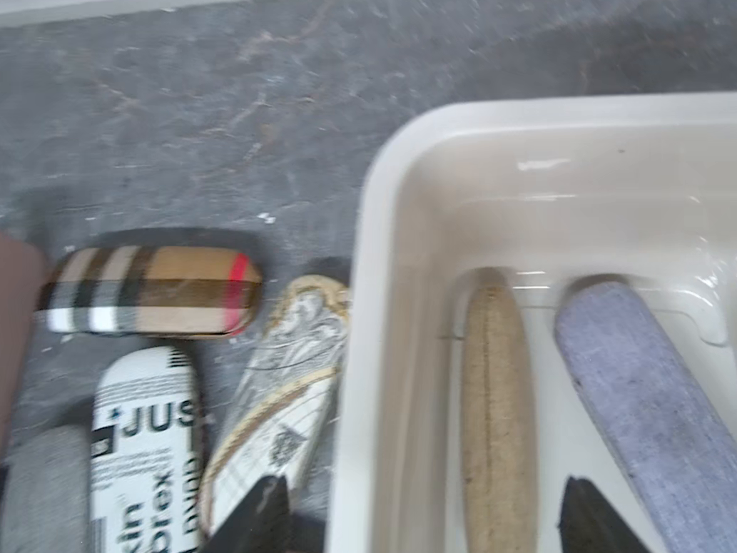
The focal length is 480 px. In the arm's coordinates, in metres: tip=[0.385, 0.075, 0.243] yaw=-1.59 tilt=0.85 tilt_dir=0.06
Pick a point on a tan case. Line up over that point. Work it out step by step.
Tan case: at (497, 450)
Spot straight below the gripper: (463, 460)
Error right in the image ≈ 0.018 m
Error up in the image ≈ 0.004 m
Image right, in the arm's axes = (cos(yaw), sin(yaw)) = (cos(-1.59), sin(-1.59)) = (-0.019, -1.000)
Image up, in the arm's axes = (-sin(yaw), cos(yaw)) = (1.000, -0.019)
Move = error right × image right + error up × image up = 0.018 × (-0.019, -1.000) + 0.004 × (1.000, -0.019) = (0.004, -0.018) m
Goal = tip + move = (0.385, 0.075) + (0.004, -0.018) = (0.389, 0.057) m
Length of the move = √(0.004² + (-0.018)²) = 0.018 m
Lined up already (within 0.02 m)? 0.018 < 0.02, so yes
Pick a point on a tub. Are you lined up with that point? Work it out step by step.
Tub: at (586, 108)
Spot straight below the gripper: (463, 460)
Error right in the image ≈ 0.054 m
Error up in the image ≈ 0.118 m
Image right, in the arm's axes = (cos(yaw), sin(yaw)) = (cos(-1.59), sin(-1.59)) = (-0.019, -1.000)
Image up, in the arm's axes = (-sin(yaw), cos(yaw)) = (1.000, -0.019)
Move = error right × image right + error up × image up = 0.054 × (-0.019, -1.000) + 0.118 × (1.000, -0.019) = (0.117, -0.056) m
Goal = tip + move = (0.385, 0.075) + (0.117, -0.056) = (0.502, 0.019) m
Length of the move = √(0.117² + (-0.056)²) = 0.130 m
Lined up (within 0.02 m)? 0.130 ≥ 0.02, so no
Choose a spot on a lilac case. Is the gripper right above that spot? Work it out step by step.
Lilac case: at (669, 440)
Spot straight below the gripper: (463, 460)
Error right in the image ≈ 0.109 m
Error up in the image ≈ 0.009 m
Image right, in the arm's axes = (cos(yaw), sin(yaw)) = (cos(-1.59), sin(-1.59)) = (-0.019, -1.000)
Image up, in the arm's axes = (-sin(yaw), cos(yaw)) = (1.000, -0.019)
Move = error right × image right + error up × image up = 0.109 × (-0.019, -1.000) + 0.009 × (1.000, -0.019) = (0.007, -0.109) m
Goal = tip + move = (0.385, 0.075) + (0.007, -0.109) = (0.392, -0.034) m
Length of the move = √(0.007² + (-0.109)²) = 0.109 m
Lined up (within 0.02 m)? 0.109 ≥ 0.02, so no
